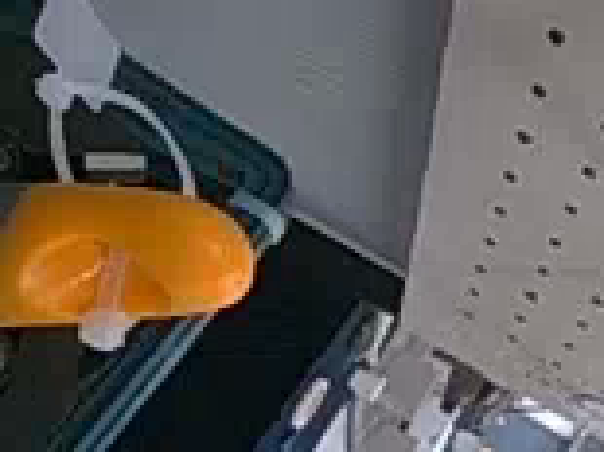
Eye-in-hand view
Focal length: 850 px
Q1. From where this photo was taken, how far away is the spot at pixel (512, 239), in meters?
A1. approx. 0.386 meters

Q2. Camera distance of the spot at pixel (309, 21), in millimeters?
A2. approx. 404 millimeters

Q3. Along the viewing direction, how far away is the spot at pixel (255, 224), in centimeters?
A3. approx. 23.9 centimeters

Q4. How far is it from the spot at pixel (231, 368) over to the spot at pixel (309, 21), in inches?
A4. approx. 52.3 inches

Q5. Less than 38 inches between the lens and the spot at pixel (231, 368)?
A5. no

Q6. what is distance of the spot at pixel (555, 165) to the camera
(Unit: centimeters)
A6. approx. 32.3 centimeters

